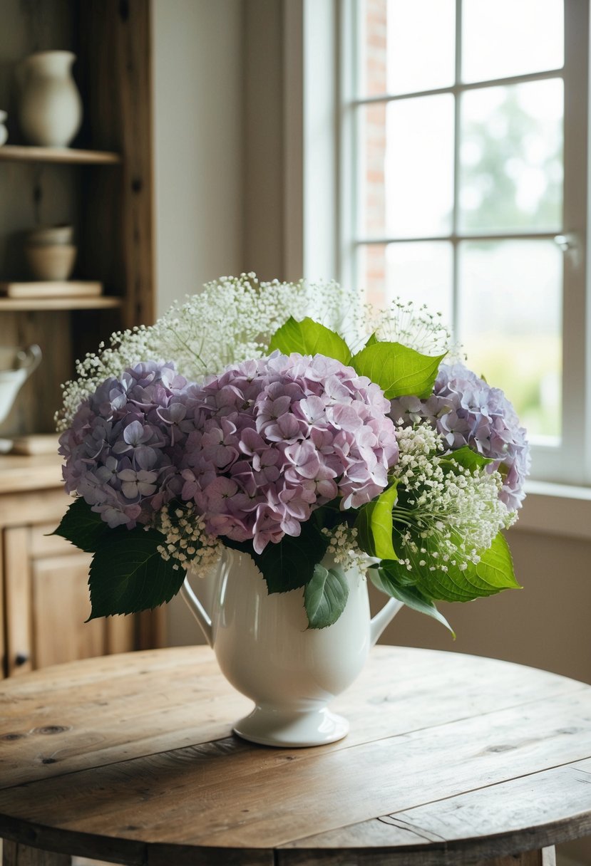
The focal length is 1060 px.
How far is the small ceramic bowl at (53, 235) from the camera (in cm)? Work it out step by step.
Opposite edges: (28, 237), (74, 235)
Real span ≈ 12.4 cm
Apparent span = sqrt((74 - 28)^2 + (237 - 235)^2) = 46 px
Depth = focal length * real span / apparent span = 1060 * 12.4 / 46 = 285.7 cm
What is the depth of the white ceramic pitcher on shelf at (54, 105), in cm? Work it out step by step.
Opposite edges: (53, 50), (53, 147)
Real span ≈ 25.8 cm
Apparent span = 147 - 50 = 97 px
Depth = focal length * real span / apparent span = 1060 * 25.8 / 97 = 281.9 cm
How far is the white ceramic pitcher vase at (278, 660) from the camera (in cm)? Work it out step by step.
Opposite edges: (186, 603), (401, 603)
Real span ≈ 26.9 cm
Apparent span = 401 - 186 = 215 px
Depth = focal length * real span / apparent span = 1060 * 26.9 / 215 = 132.6 cm
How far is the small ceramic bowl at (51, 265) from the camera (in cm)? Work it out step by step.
Opposite edges: (27, 258), (75, 258)
Real span ≈ 13.2 cm
Apparent span = 75 - 27 = 48 px
Depth = focal length * real span / apparent span = 1060 * 13.2 / 48 = 291.5 cm
